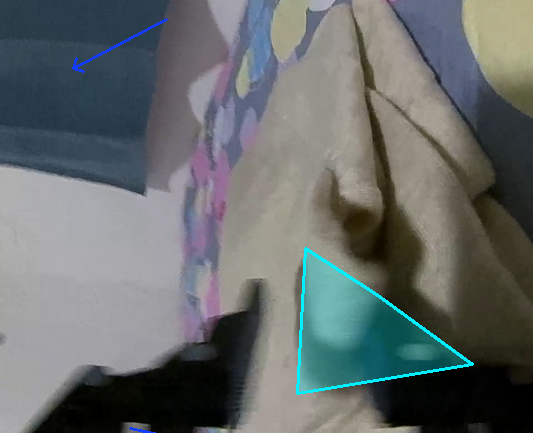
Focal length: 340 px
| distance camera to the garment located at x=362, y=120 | 0.13 m |
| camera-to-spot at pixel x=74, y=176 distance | 0.84 m |
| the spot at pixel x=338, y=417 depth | 0.13 m |
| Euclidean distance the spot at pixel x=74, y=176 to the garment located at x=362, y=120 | 0.91 m |
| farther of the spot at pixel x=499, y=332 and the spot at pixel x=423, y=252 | The spot at pixel x=423, y=252 |
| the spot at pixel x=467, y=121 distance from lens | 0.11 m |
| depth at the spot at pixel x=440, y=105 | 0.11 m |
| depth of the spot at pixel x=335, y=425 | 0.14 m |
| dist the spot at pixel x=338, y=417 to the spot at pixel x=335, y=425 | 0.01 m |
